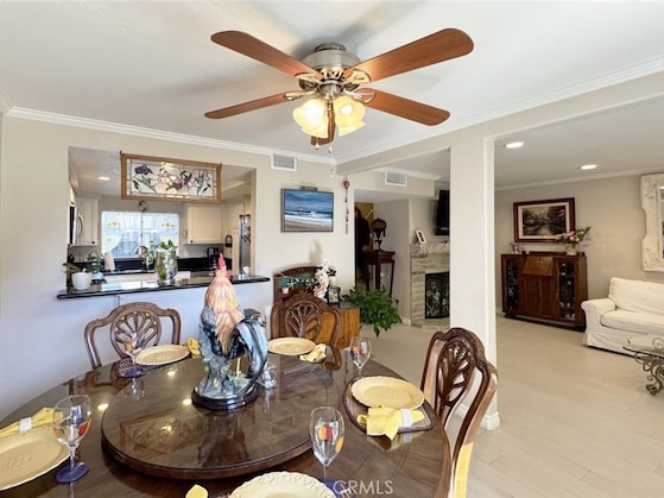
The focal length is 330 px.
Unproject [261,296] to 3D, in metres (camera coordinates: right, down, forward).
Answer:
(-0.76, 0.51, 3.48)

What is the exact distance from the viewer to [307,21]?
1.44 meters

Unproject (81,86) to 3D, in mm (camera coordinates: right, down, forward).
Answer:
(-1596, -1035, 2018)

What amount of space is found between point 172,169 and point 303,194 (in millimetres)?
1388

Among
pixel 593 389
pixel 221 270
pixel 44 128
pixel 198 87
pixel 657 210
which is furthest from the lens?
pixel 657 210

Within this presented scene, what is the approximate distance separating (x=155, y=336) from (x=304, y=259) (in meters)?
1.96

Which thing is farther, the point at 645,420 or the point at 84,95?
the point at 645,420

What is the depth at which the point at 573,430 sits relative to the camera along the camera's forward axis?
2521 mm

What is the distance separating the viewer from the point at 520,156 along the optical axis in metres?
3.91

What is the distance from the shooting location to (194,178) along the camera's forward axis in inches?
126

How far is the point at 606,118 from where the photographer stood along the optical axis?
2743 millimetres

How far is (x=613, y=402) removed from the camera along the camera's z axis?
2.97m

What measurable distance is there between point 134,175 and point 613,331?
18.9 ft

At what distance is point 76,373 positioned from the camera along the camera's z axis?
256cm

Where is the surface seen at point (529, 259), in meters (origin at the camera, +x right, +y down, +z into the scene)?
(3.41, 0.18, 5.74)

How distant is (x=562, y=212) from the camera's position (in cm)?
557

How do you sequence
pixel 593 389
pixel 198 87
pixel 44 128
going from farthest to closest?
pixel 593 389 → pixel 44 128 → pixel 198 87

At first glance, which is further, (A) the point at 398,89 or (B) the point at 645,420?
(B) the point at 645,420

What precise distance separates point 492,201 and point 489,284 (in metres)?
0.64

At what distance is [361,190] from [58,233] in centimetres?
334

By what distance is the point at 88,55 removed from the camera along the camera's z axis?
66.3 inches

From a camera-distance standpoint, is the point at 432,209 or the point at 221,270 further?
the point at 432,209

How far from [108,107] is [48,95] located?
34 centimetres
